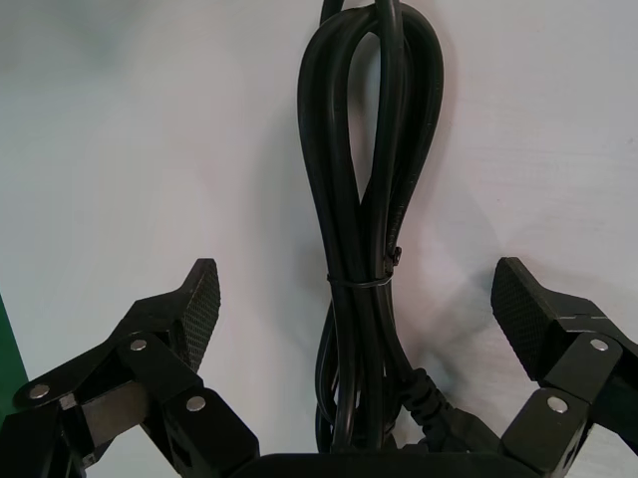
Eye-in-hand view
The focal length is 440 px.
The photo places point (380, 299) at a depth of 15.4 centimeters.
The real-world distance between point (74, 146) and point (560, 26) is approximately 23.0 centimeters.
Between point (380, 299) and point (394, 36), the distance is 8.6 centimeters.
